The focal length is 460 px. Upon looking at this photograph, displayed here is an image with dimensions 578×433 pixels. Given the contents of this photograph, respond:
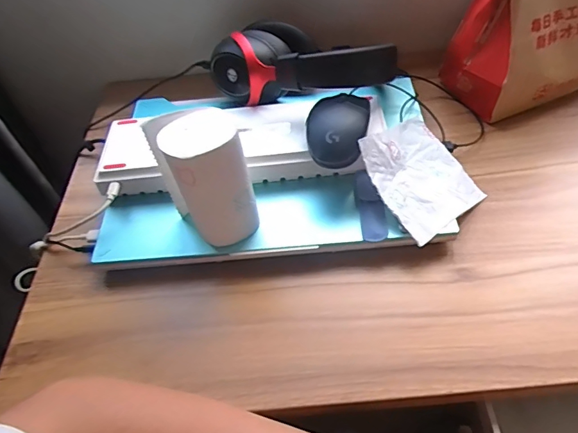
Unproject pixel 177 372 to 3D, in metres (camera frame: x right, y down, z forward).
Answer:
(-0.096, 0.135, 0.399)

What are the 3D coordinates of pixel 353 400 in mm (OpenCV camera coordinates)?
(53, 150, 370)

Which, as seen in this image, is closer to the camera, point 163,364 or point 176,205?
point 163,364

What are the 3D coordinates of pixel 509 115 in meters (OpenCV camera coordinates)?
(0.266, -0.122, 0.539)

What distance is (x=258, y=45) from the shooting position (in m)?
0.516

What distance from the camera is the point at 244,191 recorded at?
0.408 m

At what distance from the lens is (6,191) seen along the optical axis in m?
0.774

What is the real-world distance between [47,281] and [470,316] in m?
0.411

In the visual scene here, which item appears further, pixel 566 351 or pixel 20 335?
pixel 20 335

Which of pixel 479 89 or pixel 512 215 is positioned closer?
pixel 512 215

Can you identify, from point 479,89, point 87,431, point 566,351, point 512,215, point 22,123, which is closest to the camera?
point 87,431

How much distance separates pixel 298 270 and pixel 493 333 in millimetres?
185

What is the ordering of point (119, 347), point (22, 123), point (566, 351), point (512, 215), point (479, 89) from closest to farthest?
1. point (566, 351)
2. point (119, 347)
3. point (512, 215)
4. point (479, 89)
5. point (22, 123)

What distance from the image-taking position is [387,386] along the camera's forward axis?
374mm

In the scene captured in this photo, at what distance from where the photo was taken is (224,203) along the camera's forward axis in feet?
1.315

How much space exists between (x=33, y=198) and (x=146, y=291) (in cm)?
50.6

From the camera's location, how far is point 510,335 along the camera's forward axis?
39.0 centimetres

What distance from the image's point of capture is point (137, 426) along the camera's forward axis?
1.050ft

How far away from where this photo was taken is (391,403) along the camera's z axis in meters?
0.367

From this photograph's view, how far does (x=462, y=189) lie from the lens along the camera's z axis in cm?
46.7

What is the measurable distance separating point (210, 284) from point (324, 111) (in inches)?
8.01

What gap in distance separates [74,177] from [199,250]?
0.714 feet

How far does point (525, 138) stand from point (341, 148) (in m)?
0.262
